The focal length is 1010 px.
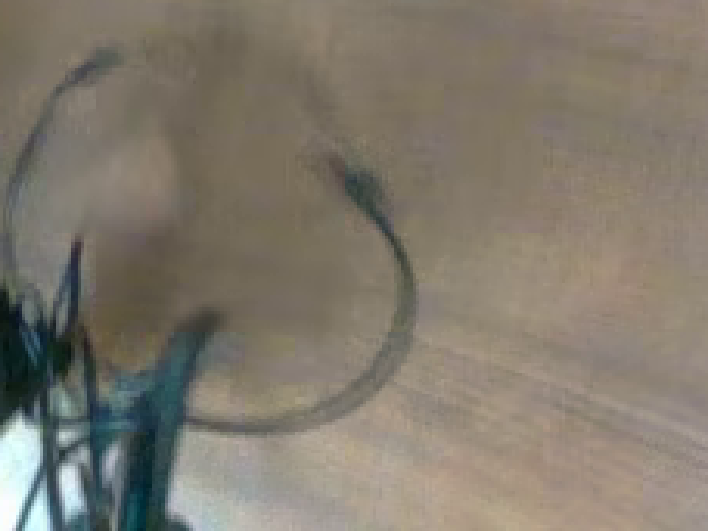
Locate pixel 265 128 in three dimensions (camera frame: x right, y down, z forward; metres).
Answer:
(-0.040, -0.060, 0.446)

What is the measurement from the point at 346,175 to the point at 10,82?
0.19 metres

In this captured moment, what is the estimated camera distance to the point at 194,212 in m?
0.45

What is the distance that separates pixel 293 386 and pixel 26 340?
11.2 centimetres

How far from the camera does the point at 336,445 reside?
0.42 m

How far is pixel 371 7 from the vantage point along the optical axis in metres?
0.44

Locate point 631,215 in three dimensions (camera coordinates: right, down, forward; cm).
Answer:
(9.9, -1.9, 40.0)

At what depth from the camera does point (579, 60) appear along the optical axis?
41.2 cm

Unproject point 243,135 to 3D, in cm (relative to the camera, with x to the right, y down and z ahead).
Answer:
(-5.0, -5.8, 44.9)

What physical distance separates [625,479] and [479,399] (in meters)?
0.06

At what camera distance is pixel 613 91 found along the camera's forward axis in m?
0.41

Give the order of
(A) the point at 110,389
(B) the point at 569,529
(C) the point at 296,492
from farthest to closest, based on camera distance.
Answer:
1. (A) the point at 110,389
2. (C) the point at 296,492
3. (B) the point at 569,529

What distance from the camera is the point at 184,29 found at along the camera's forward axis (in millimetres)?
464

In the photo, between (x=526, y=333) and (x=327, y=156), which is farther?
(x=327, y=156)

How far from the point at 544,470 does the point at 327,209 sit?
131 mm

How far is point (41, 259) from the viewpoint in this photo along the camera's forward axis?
471 mm

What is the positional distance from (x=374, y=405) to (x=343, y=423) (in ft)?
0.05

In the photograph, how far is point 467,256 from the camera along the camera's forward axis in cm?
41.5

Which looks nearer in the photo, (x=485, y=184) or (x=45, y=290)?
(x=485, y=184)

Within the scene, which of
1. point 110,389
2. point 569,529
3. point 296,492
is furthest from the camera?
point 110,389

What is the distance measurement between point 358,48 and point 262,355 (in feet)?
0.45

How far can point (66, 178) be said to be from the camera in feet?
1.55
